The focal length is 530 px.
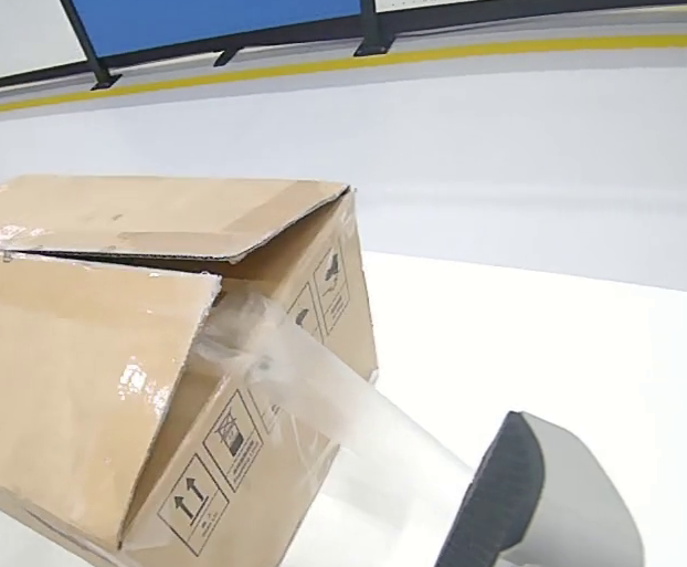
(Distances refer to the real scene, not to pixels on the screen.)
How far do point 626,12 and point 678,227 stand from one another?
1168mm

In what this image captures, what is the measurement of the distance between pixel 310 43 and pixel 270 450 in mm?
2608

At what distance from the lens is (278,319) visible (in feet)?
0.865

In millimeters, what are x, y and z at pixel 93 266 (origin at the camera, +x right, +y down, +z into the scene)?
(-125, -8, 256)

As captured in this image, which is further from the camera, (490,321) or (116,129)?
(116,129)

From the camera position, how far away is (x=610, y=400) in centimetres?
38.3

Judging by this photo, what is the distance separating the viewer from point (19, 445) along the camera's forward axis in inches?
8.55

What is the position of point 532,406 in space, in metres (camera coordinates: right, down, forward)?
(0.131, 0.089, 0.388)

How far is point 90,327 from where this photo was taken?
240mm

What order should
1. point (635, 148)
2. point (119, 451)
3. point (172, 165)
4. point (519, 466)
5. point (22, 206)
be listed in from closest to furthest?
point (519, 466) → point (119, 451) → point (22, 206) → point (635, 148) → point (172, 165)

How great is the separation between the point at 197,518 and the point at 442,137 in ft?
5.638

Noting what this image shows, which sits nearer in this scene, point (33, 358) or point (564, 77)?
point (33, 358)

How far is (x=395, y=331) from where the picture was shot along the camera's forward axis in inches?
18.00

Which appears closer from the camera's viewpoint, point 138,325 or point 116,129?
point 138,325

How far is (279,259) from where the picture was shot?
292 millimetres

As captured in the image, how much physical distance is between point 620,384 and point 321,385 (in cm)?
23.6

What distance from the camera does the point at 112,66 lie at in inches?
111.24

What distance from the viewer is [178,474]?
21.5cm

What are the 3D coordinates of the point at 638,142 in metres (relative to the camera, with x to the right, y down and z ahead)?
(0.773, -0.359, 1.614)

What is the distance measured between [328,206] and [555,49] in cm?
204.9

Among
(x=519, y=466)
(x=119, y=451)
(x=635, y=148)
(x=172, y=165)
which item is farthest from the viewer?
(x=172, y=165)

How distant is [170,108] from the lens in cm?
245.2

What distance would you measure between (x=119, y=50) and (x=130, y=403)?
2.981 metres
